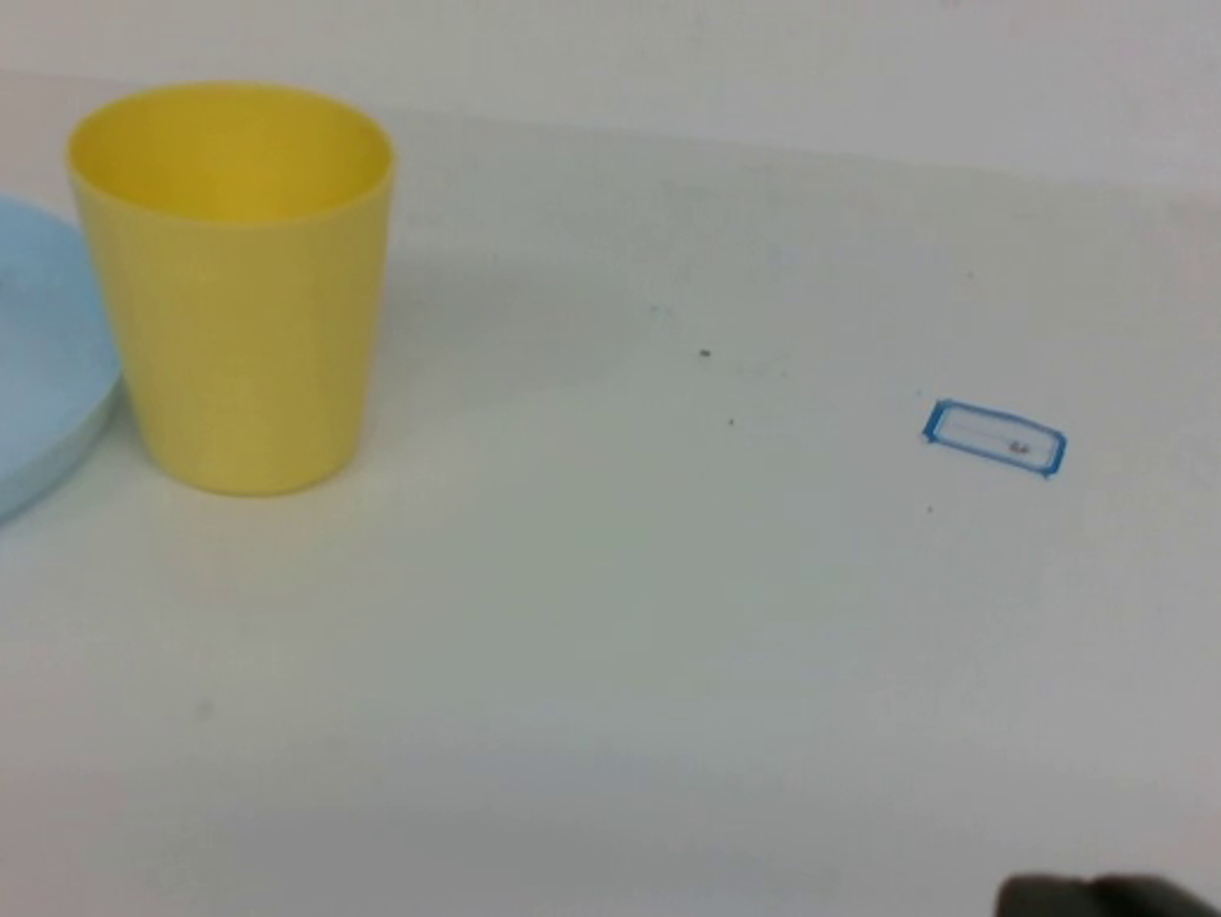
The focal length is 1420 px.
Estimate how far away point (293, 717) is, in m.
0.322
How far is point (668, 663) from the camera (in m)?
0.342
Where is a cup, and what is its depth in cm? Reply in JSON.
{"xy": [232, 199], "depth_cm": 38.6}
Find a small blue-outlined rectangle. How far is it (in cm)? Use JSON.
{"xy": [991, 434], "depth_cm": 41.9}
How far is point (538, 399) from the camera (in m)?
0.420
